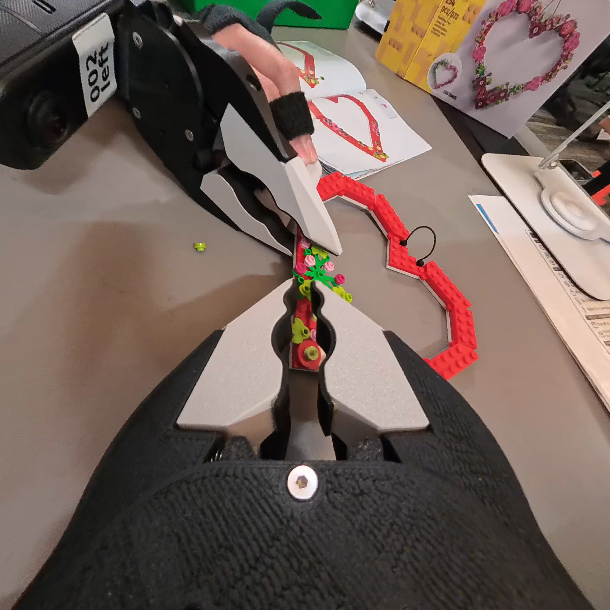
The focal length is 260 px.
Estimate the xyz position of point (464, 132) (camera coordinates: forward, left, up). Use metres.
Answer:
(0.367, -0.229, 0.247)

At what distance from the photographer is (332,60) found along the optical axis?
333 millimetres

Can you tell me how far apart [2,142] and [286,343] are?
13.7 centimetres

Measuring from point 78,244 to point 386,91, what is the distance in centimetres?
42.2

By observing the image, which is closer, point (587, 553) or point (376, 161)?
point (587, 553)

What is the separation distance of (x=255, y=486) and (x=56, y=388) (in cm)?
13.5

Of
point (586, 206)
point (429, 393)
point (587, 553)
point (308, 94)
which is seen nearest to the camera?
point (429, 393)

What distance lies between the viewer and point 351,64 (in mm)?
342

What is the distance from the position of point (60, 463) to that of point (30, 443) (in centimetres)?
1.6

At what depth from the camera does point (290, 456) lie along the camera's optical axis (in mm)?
137

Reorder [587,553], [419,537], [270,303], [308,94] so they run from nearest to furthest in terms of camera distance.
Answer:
[419,537], [270,303], [587,553], [308,94]

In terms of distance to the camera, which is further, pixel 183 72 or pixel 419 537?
pixel 183 72

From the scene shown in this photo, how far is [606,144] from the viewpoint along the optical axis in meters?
2.83

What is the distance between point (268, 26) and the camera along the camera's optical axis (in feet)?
0.62

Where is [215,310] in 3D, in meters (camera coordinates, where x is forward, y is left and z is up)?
(0.162, 0.057, -0.004)

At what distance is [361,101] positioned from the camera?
316 millimetres

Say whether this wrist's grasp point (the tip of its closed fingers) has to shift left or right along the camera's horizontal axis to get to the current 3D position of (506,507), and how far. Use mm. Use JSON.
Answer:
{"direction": "right", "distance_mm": 40}

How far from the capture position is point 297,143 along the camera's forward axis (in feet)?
0.54

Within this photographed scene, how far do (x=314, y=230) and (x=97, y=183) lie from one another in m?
0.16

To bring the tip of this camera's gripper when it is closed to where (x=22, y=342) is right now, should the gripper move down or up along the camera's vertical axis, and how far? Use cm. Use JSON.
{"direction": "down", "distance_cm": 3.2}

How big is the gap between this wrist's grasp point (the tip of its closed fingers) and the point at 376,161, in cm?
20.4

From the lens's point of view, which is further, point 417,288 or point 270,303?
point 417,288

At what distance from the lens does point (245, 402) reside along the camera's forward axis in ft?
0.23

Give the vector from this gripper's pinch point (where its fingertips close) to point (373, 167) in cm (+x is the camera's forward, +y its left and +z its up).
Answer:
(11.7, -7.2, 13.1)

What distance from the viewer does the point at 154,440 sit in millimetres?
61

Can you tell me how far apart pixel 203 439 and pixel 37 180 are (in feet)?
0.72

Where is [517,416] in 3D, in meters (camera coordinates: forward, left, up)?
(0.182, -0.151, -0.080)
